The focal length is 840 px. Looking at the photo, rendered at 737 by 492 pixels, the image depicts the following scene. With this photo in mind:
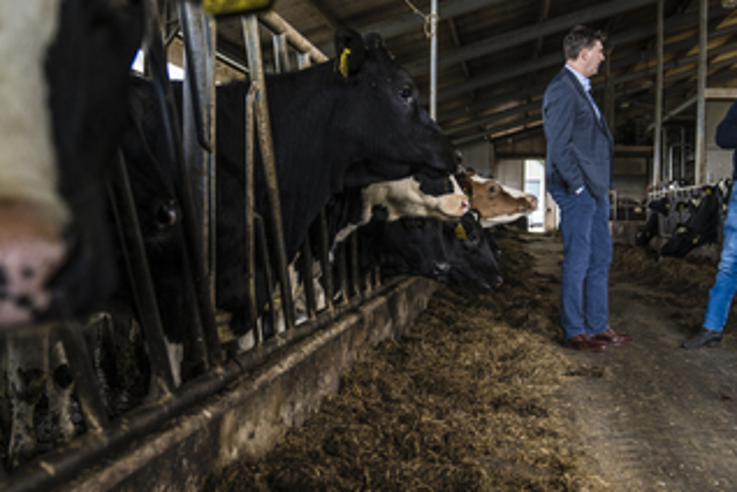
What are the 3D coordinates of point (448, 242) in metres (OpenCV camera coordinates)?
(0.59, -0.02, 6.18)

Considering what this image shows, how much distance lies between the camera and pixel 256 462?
2416 millimetres

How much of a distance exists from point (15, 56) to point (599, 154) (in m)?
4.29

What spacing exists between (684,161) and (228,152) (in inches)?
899

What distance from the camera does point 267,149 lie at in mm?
3407

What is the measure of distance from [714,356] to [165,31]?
3.57 meters

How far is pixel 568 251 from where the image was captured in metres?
5.11

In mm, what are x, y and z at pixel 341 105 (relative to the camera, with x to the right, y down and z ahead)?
(-130, -697, 4193)

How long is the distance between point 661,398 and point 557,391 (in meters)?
0.49

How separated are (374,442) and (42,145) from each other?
188 centimetres

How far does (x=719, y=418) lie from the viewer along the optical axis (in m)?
3.56

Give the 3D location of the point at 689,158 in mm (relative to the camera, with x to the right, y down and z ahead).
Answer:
(9973, -2691, 25910)

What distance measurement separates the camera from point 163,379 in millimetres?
2280

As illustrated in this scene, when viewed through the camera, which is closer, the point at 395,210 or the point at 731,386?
the point at 731,386

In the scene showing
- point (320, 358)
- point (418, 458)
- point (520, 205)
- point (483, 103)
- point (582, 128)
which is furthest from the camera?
point (483, 103)

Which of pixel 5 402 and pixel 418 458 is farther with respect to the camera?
pixel 5 402

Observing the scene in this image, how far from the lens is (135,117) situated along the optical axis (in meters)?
2.88

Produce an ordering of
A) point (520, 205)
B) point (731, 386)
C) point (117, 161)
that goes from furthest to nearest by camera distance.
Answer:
point (520, 205), point (731, 386), point (117, 161)

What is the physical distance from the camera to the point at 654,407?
3.80 m

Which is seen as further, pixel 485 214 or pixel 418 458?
pixel 485 214

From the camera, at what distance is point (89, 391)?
6.29ft

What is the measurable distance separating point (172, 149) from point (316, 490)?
3.62 ft

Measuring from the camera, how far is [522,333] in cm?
545
